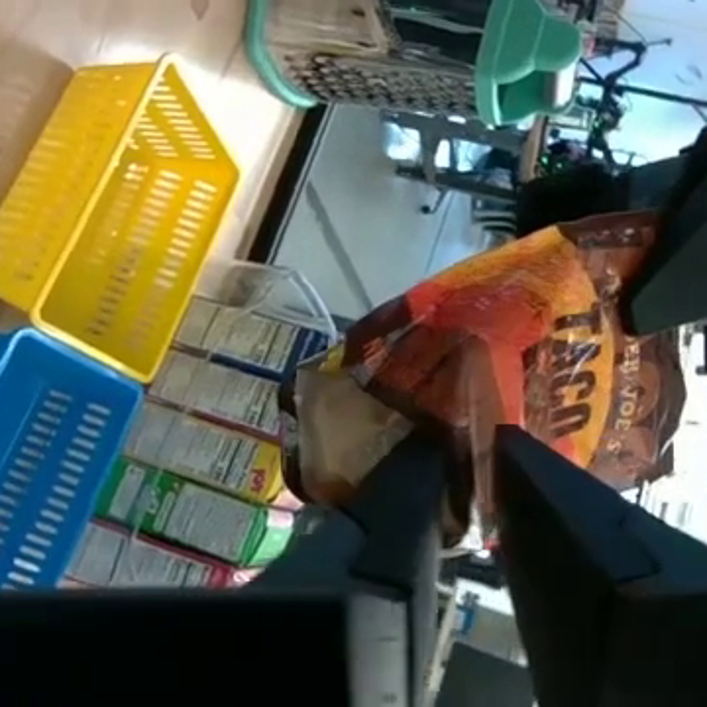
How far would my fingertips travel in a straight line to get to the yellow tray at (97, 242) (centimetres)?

Roughly 35.5 centimetres

